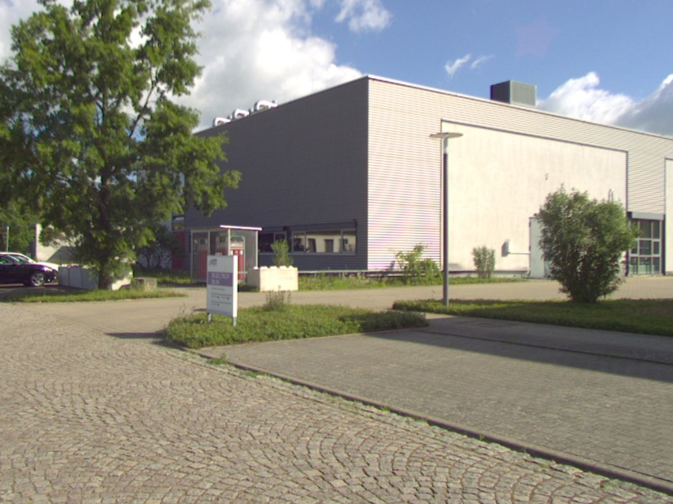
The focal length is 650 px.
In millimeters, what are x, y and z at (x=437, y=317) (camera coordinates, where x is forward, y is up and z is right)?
(13624, -1276, 1979)

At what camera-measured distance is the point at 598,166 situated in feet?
131

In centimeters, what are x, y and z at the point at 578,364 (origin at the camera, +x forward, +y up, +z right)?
(831, -130, 282)

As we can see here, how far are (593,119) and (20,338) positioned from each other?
119ft

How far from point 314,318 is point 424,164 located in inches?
791

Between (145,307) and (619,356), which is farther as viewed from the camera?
(145,307)

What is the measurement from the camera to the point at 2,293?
2164 centimetres

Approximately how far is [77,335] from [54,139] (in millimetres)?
9620

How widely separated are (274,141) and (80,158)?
1468 cm

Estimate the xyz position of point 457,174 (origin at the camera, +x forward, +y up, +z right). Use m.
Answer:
(31.96, 3.59, 5.57)

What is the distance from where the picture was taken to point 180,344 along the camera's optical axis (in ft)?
31.2

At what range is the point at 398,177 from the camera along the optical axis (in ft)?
96.0

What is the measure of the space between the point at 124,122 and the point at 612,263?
42.8 feet

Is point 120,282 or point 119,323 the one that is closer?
point 119,323

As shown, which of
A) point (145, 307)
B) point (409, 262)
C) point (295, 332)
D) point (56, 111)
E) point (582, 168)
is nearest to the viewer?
point (295, 332)

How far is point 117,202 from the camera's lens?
1955 centimetres

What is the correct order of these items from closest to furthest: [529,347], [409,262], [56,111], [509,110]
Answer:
[529,347] < [56,111] < [409,262] < [509,110]

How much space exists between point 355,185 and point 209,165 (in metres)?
9.00

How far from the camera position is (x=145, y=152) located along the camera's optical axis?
18508 mm

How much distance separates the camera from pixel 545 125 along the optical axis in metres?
36.3

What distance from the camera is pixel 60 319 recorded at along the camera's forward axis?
13.0 m

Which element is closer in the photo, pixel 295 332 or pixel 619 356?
pixel 619 356

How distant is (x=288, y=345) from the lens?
30.8ft
